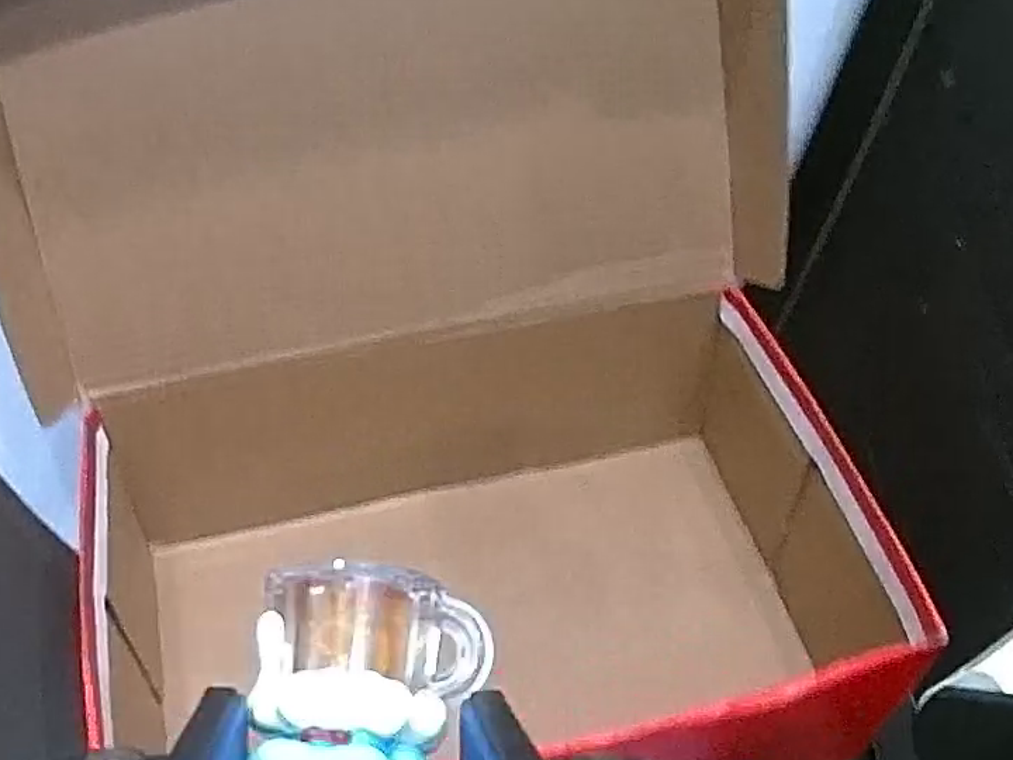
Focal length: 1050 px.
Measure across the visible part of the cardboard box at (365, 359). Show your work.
Physical size ≈ 32.3 cm
Edge pixels: (89, 420), (779, 268)
Size in pixels = √((779 − 89)² + (420 − 268)²) = 707 px
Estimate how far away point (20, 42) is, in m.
0.380
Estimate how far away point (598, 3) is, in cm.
38.3
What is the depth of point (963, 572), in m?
0.454
